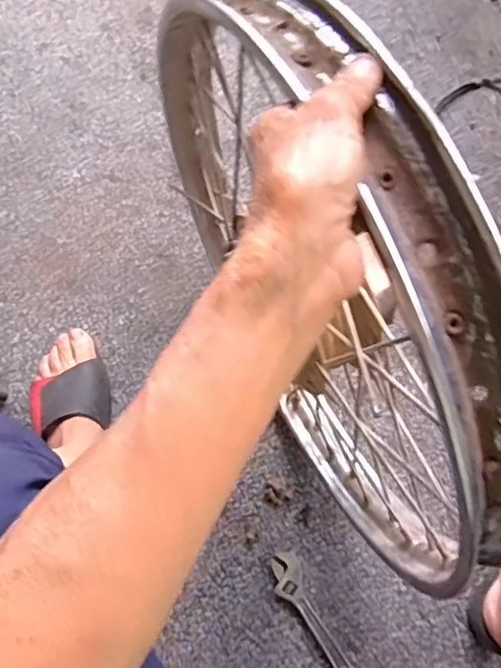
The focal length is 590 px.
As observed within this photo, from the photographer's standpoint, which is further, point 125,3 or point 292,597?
point 125,3

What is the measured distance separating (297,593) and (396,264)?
51.1cm

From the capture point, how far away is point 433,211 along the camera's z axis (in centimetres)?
27.4

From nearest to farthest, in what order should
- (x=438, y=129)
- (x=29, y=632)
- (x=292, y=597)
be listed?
(x=29, y=632) < (x=438, y=129) < (x=292, y=597)

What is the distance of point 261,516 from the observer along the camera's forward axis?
68.2 cm

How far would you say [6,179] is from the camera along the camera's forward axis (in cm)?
74.7

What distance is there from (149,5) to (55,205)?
0.331 m

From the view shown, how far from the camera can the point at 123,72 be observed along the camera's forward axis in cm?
80.1

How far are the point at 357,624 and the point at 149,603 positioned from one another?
0.528 meters

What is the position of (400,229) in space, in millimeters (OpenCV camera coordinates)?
(67, -47, 271)

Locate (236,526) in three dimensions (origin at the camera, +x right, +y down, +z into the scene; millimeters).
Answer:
(-18, 216, 680)

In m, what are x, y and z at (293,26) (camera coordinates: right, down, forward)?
(0.023, -0.165, 0.315)

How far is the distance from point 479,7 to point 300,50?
72.1cm

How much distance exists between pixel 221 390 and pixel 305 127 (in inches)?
4.28

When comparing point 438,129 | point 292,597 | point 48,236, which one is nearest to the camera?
point 438,129

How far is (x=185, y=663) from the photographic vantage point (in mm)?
648

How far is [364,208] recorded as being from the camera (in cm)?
25.8

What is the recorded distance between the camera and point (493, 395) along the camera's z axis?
11.57 inches

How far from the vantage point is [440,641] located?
673mm

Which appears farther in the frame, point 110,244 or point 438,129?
point 110,244

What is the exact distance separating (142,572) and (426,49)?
854 mm

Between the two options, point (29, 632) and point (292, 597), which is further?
point (292, 597)

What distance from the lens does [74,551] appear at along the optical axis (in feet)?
0.664
